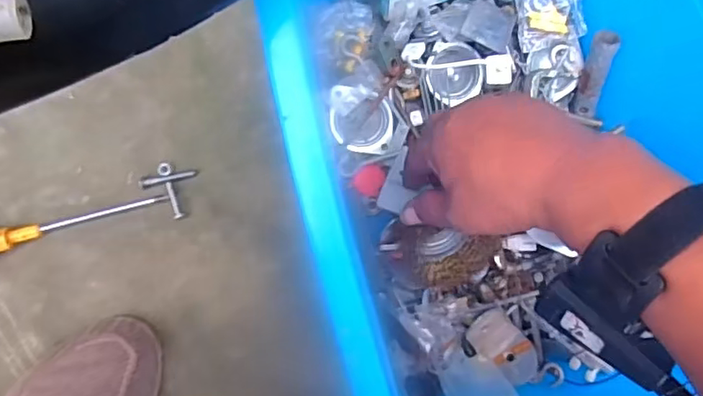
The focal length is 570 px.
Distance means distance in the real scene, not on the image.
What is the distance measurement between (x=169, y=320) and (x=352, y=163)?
7.72 inches

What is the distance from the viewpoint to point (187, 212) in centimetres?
47.1

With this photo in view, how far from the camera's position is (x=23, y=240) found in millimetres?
455

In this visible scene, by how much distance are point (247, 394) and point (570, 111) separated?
359mm

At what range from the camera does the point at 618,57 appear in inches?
16.39

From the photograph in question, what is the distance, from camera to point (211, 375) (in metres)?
0.49

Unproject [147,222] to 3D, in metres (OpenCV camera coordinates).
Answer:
(-0.162, 0.018, 0.469)

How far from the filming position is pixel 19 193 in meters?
0.47

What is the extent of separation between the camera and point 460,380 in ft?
1.43

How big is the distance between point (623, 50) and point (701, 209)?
8.35 inches

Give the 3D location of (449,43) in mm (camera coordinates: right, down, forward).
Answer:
(80, -125, 448)

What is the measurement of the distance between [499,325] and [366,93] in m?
0.21

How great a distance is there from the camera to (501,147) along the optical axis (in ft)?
0.98

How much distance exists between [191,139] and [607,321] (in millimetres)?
337

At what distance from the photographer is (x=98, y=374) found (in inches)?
17.53

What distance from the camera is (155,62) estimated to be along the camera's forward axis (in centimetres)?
46.6

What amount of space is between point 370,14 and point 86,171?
10.18 inches

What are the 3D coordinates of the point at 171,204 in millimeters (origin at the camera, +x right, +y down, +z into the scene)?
(-143, 4, 468)
